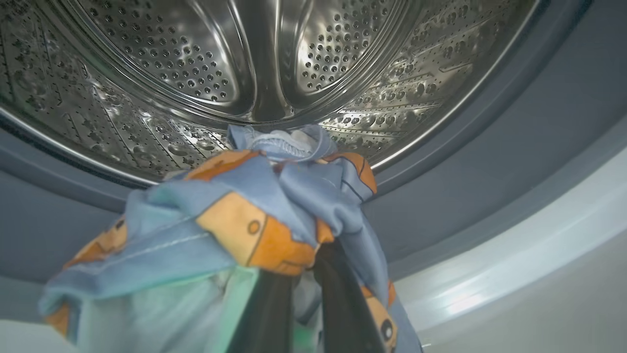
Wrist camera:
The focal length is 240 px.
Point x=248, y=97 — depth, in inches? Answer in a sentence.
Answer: The range from the camera to point x=248, y=97 is 15.6 in.
